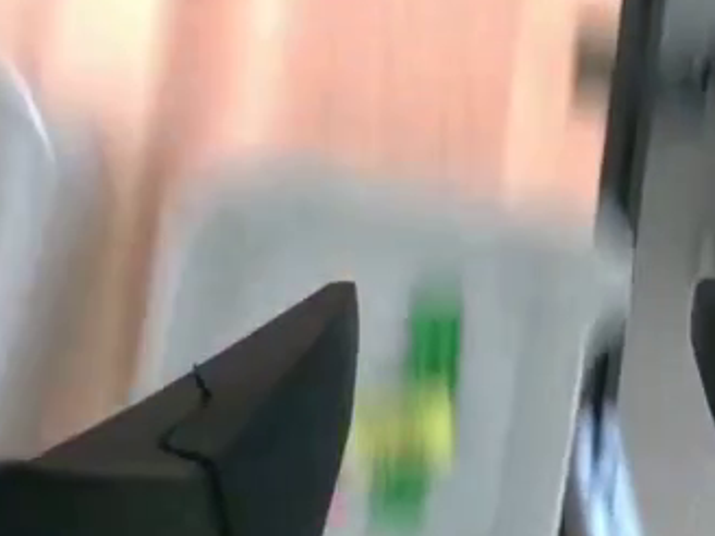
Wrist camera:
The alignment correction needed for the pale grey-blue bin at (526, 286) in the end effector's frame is 1.5 centimeters right and 8.4 centimeters down.
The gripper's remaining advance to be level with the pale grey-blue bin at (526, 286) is 17.2 centimeters.
